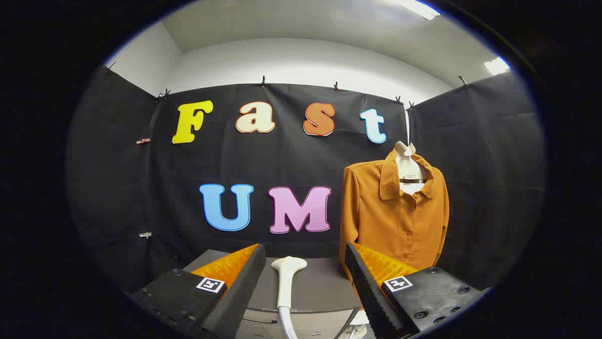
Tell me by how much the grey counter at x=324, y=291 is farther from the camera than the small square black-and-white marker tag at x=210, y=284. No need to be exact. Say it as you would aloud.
Eleven inches.
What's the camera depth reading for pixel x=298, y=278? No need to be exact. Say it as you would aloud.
Sixteen inches.
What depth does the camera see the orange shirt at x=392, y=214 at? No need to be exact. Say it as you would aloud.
Sixteen inches.
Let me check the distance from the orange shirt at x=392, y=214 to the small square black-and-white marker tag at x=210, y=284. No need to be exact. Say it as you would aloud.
Nineteen inches.
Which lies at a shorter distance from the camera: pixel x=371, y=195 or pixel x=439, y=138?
Pixel x=371, y=195.
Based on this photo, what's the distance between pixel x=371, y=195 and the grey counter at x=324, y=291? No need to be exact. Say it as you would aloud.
Thirteen inches.
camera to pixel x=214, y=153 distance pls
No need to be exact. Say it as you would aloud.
Thirty-four inches.
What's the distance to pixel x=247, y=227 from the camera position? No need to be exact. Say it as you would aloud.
Thirty-four inches.
